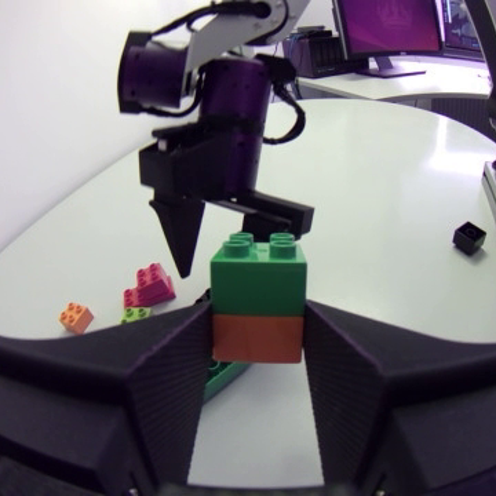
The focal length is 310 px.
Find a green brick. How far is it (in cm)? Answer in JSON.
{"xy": [259, 277], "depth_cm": 10.1}
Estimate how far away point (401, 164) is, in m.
0.510
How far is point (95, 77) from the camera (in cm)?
70.9
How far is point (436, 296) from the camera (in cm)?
27.4
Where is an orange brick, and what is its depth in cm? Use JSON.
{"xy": [258, 338], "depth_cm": 10.5}
